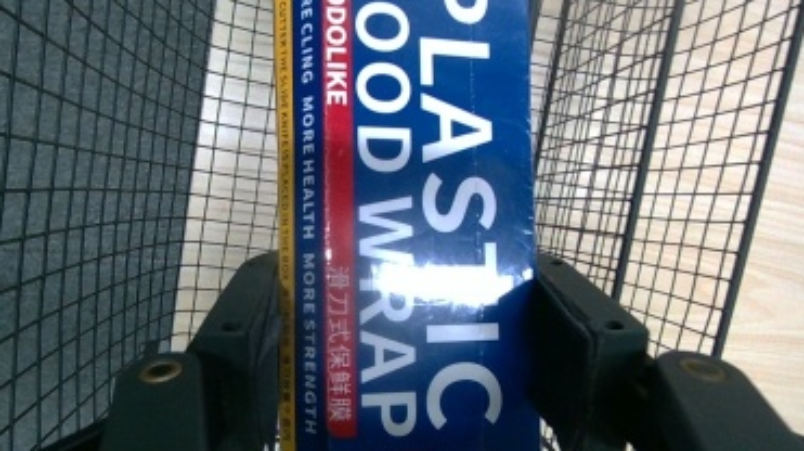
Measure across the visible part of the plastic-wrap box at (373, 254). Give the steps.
Actual size ≈ 4.6 cm
Endpoints: (280, 256), (532, 253)
Size in the image = √((532 - 280)² + (256 - 253)²) = 252 px
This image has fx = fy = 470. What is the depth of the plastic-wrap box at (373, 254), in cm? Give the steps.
Depth = focal length × actual size / size in the image = 470 × 4.6 / 252 = 8.6 cm
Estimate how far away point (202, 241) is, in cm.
29.7
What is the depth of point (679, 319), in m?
0.329
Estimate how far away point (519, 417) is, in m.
0.087
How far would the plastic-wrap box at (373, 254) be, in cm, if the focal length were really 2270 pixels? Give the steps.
Depth = focal length × actual size / size in the image = 2270 × 4.6 / 252 = 41.4 cm
